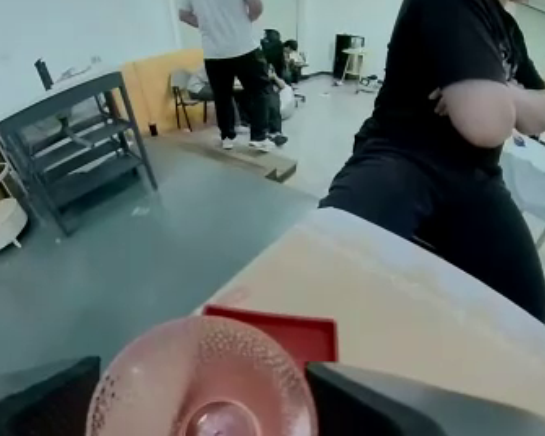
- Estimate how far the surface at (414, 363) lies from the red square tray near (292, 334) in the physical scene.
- About 102 millimeters, straight-line.
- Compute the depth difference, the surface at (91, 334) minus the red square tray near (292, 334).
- That's about 549 millimeters.
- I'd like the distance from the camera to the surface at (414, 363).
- Somewhere near 173 millimeters.
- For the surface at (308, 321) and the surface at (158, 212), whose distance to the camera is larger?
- The surface at (158, 212) is the more distant one.
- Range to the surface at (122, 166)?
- 1456 millimeters from the camera.
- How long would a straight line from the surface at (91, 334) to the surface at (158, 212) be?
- Around 779 millimeters, point to point.
